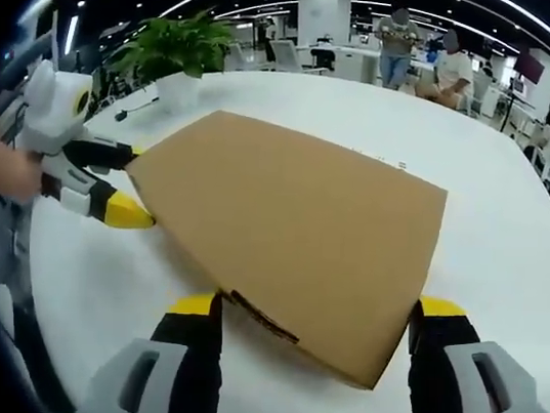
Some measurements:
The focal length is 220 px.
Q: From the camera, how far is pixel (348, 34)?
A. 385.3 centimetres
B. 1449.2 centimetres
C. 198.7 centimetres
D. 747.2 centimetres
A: A. 385.3 centimetres
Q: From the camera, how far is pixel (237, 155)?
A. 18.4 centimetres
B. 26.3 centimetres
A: A. 18.4 centimetres
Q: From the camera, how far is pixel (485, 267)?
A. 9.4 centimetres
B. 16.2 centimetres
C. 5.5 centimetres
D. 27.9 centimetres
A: B. 16.2 centimetres
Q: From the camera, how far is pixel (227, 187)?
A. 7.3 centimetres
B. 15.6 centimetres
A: B. 15.6 centimetres
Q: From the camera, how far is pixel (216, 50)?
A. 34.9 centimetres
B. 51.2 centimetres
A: B. 51.2 centimetres
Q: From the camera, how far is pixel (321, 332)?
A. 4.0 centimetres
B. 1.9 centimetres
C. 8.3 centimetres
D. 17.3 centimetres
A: C. 8.3 centimetres
